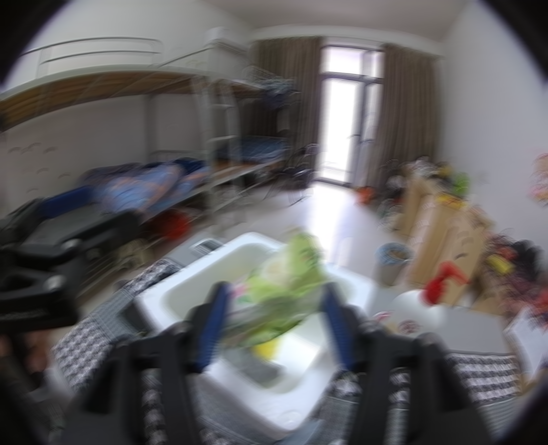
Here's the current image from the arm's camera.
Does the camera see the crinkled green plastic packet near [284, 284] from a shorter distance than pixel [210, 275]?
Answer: Yes.
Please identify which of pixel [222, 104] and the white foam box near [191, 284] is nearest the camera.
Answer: The white foam box near [191, 284].
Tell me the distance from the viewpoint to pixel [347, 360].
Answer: 6.5cm.
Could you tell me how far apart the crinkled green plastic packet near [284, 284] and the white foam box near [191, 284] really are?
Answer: 13.5cm.
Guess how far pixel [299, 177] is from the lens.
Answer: 314.4cm.
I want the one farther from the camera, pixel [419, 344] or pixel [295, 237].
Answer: Pixel [295, 237].
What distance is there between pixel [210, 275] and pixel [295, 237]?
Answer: 14.2cm.
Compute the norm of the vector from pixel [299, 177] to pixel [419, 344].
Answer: 322.9cm.
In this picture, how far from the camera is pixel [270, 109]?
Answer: 327.3cm.
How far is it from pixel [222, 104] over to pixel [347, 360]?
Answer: 366.5cm.
